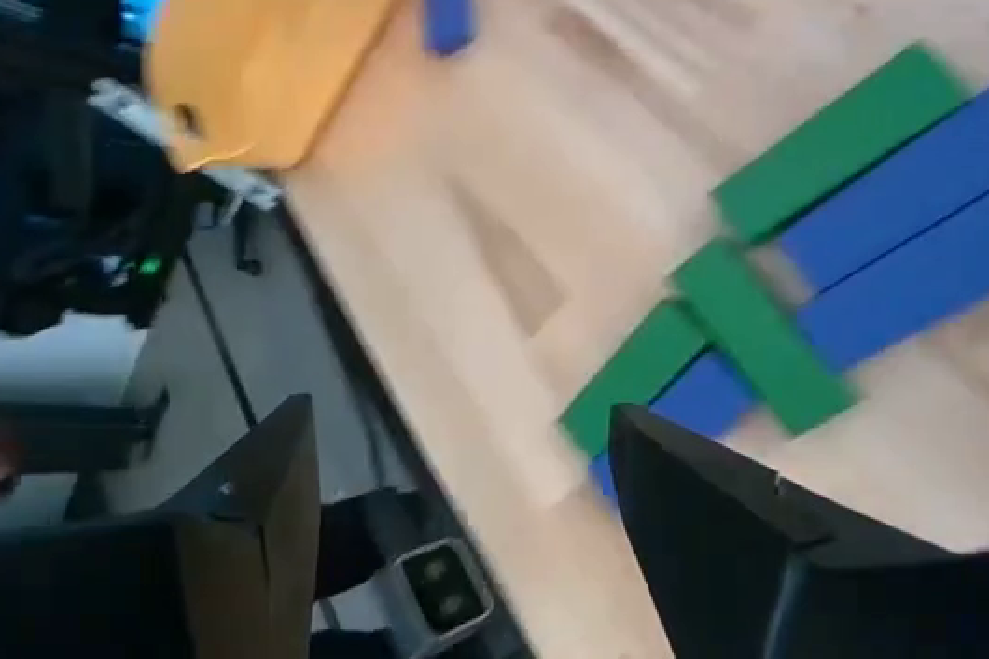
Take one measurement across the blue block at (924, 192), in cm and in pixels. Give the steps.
Real size ≈ 2.4 cm
Edge pixels: (898, 153), (942, 218)
Apparent size = √((942 − 898)² + (218 − 153)²) = 78 px
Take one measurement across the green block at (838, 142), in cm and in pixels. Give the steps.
Real size ≈ 2.5 cm
Edge pixels: (817, 113), (860, 171)
Apparent size = √((860 − 817)² + (171 − 113)²) = 72 px
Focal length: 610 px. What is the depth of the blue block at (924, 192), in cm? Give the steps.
Distance from the camera = focal length × real size ÷ apparent size = 610 × 2.4 ÷ 78 = 18.8 cm
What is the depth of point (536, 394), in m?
0.30
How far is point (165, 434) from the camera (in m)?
2.87
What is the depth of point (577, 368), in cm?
28.5
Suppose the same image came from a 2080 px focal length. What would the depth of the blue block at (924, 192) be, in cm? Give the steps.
Distance from the camera = focal length × real size ÷ apparent size = 2080 × 2.4 ÷ 78 = 64.0 cm
